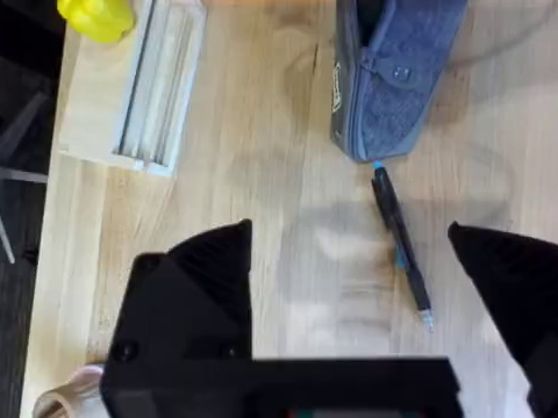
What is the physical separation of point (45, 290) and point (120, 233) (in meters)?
0.129

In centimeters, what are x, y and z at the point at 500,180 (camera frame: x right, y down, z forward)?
(18.4, -2.4, 36.5)

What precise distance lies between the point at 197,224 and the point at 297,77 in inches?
7.14

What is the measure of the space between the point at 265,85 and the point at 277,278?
7.67 inches

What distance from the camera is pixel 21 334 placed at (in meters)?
1.548

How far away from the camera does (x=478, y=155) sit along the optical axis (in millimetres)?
372

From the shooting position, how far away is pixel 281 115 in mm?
424

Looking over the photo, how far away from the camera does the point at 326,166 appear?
40.7 centimetres

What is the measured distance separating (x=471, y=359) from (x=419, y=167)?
6.57 inches

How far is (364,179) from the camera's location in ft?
1.302

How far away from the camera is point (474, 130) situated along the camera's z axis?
0.374m

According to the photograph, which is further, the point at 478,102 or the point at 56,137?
the point at 56,137

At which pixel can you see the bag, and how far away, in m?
(390, 70), 0.310 m

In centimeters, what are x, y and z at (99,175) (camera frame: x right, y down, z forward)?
(-21.1, -3.9, 48.6)

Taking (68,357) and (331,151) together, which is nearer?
(331,151)

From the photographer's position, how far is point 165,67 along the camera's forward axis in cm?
43.7

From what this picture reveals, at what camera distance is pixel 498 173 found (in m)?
0.366
